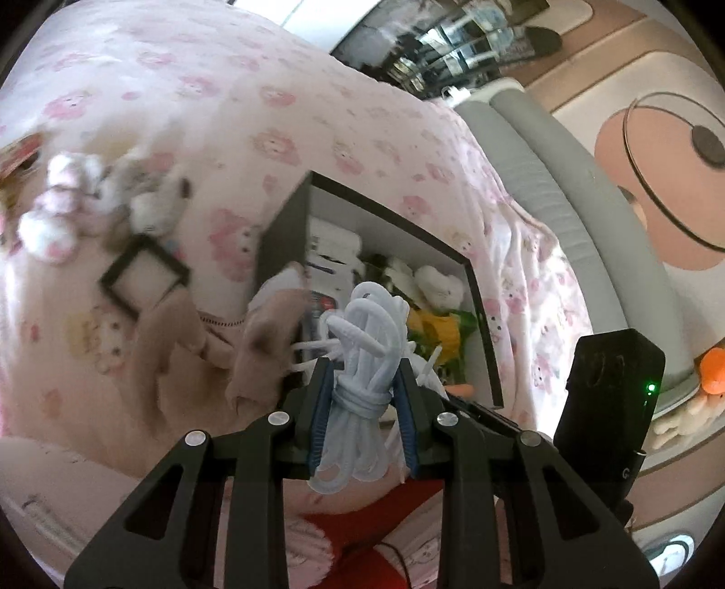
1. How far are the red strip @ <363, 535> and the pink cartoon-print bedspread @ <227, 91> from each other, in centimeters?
around 69.3 cm
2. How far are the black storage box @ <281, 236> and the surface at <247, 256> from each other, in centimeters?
around 5.3 cm
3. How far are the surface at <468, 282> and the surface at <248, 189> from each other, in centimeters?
around 34.8 cm
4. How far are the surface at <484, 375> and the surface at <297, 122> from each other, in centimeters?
around 52.8 cm
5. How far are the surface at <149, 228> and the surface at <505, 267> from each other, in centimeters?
around 64.4 cm
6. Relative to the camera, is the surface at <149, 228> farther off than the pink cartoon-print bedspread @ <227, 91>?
no
